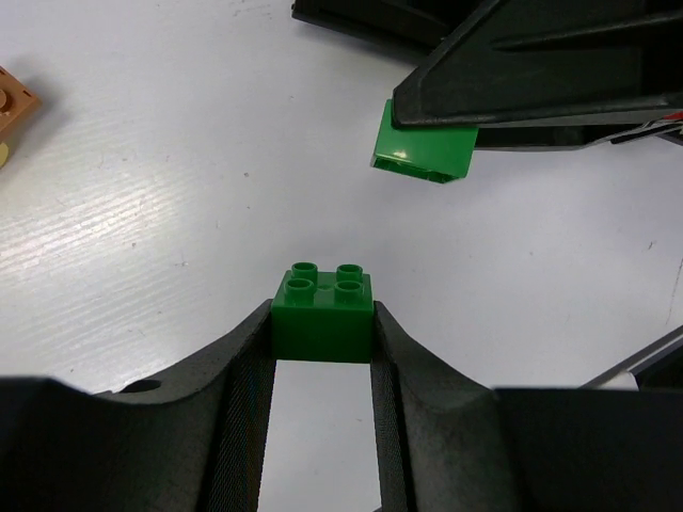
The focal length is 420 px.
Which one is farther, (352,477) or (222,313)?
(352,477)

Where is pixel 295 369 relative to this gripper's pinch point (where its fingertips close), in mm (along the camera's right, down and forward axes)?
(-27, 65, 161)

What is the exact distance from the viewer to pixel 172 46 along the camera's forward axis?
0.28 meters

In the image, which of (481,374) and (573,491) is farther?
(481,374)

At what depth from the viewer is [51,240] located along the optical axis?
10.36 inches

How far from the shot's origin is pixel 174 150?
0.28 meters

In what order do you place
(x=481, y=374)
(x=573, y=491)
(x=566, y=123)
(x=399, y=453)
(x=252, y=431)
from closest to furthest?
(x=573, y=491)
(x=399, y=453)
(x=252, y=431)
(x=566, y=123)
(x=481, y=374)

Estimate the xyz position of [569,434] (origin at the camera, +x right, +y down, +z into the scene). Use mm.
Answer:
(18, 14, 32)

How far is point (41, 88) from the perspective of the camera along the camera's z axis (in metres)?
0.26

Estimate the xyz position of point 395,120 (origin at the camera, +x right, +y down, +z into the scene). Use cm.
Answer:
(1.8, -4.5, 13.5)

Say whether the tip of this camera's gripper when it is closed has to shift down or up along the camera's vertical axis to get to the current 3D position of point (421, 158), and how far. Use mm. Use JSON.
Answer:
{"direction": "up", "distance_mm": 51}

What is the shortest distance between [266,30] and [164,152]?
0.366ft

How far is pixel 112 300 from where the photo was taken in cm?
27.4

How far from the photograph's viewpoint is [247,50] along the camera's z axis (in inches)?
11.38

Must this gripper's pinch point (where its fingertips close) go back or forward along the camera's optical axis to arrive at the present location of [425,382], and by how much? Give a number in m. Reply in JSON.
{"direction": "back", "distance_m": 0.070}

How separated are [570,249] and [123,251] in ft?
1.19

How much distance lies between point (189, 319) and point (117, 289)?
0.05 m

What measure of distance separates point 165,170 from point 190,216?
0.03m

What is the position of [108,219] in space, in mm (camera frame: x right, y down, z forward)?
(-151, -26, 271)

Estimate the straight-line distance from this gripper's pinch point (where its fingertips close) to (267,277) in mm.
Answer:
159

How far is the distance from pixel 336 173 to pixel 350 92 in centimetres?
6.1

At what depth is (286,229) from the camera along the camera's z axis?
303 millimetres

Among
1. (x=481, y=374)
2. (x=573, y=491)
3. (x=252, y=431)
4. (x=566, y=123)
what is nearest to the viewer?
(x=573, y=491)

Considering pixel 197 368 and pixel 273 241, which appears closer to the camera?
pixel 197 368

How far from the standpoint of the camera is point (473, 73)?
0.13 meters

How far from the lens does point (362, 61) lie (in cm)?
31.2

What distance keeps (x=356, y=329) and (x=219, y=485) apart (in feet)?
0.21
